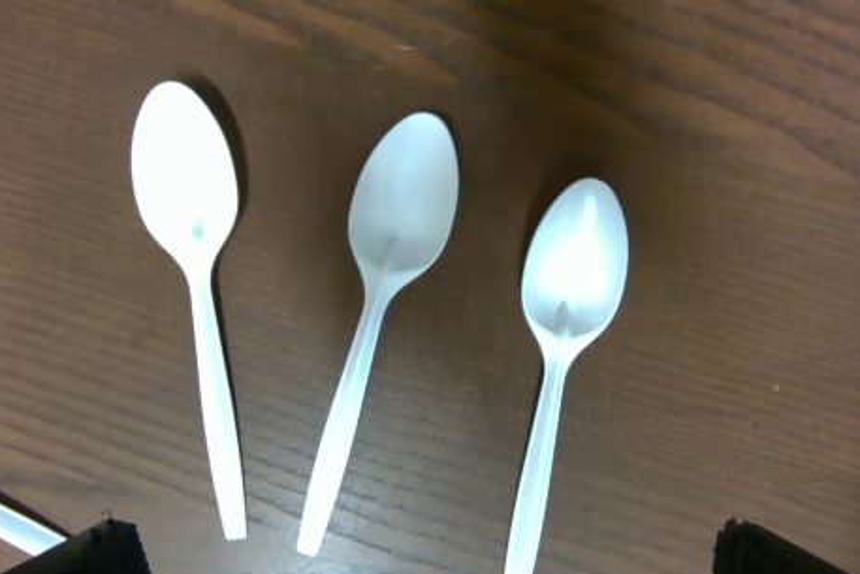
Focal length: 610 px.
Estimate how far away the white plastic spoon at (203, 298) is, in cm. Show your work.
Physical size ≈ 17.1 cm
Endpoints: (168, 81), (243, 536)
Size in the image = √((243 - 168)² + (536 - 81)²) = 461 px
Depth = focal length × physical size / size in the image = 610 × 17.1 / 461 = 22.6 cm
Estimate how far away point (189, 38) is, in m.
0.23
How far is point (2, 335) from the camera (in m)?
0.23
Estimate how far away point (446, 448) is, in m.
0.23
